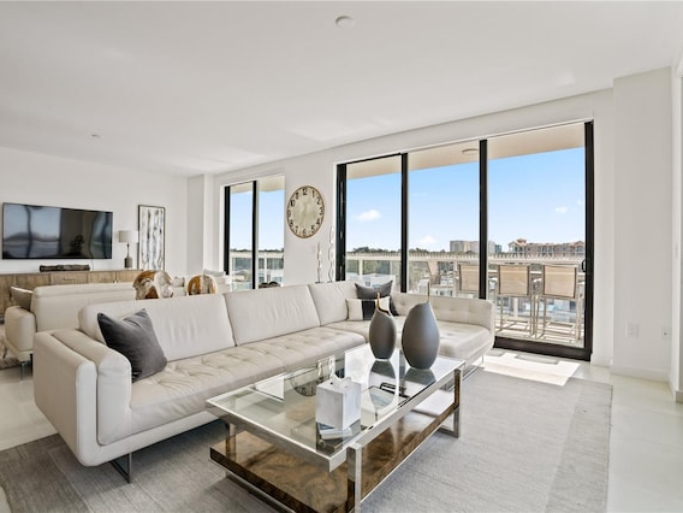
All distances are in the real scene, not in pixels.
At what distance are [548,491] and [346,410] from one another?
3.39ft

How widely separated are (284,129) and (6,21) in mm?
2740

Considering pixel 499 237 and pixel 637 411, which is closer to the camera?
pixel 637 411

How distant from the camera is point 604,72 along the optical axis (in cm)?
331

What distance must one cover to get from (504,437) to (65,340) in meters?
2.50

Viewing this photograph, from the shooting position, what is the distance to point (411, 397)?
1.82 m

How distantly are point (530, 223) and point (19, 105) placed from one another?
18.3 ft

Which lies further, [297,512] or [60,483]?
[60,483]

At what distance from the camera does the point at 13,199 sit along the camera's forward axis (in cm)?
586

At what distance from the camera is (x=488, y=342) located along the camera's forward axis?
3.49 meters

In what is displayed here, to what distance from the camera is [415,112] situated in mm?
4257

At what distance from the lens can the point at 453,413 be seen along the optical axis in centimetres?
225

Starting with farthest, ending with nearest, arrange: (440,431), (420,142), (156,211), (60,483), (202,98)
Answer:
(156,211) → (420,142) → (202,98) → (440,431) → (60,483)

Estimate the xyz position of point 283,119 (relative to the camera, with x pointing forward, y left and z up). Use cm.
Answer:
(451, 68, 160)

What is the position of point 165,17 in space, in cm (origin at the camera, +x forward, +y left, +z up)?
(255, 116, 158)

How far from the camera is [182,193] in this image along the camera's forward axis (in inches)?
312

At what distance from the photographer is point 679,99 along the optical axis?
113 inches

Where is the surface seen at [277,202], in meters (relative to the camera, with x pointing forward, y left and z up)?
(6.87, 1.15, 0.96)

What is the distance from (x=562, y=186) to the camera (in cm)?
404

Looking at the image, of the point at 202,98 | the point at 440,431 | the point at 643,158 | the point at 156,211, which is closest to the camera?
the point at 440,431

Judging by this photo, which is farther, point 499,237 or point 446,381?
point 499,237

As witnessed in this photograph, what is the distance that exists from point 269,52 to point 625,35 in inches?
103

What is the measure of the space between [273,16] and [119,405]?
8.05ft
